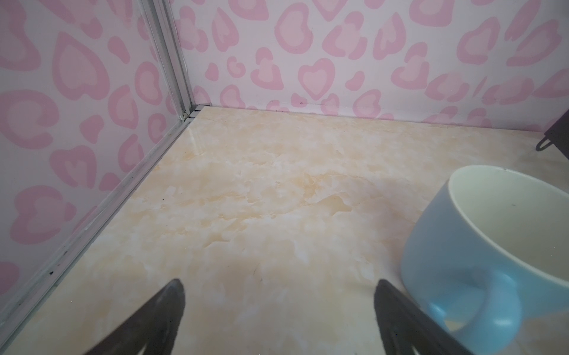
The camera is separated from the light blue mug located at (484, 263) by 111 mm.
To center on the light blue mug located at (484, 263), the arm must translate right.
